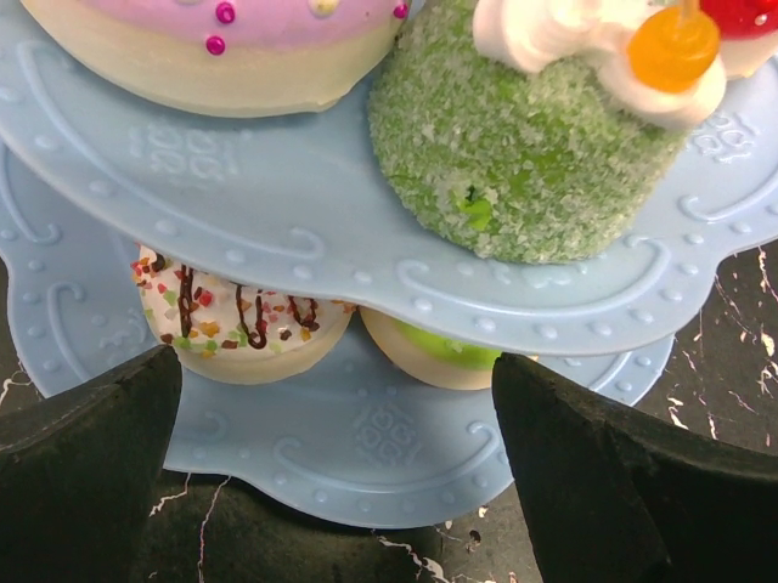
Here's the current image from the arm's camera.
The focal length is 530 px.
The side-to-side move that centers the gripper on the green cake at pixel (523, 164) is 0.029 meters to the right.
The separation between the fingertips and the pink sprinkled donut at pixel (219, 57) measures 0.095 meters.
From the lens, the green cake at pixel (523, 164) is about 0.077 meters away.
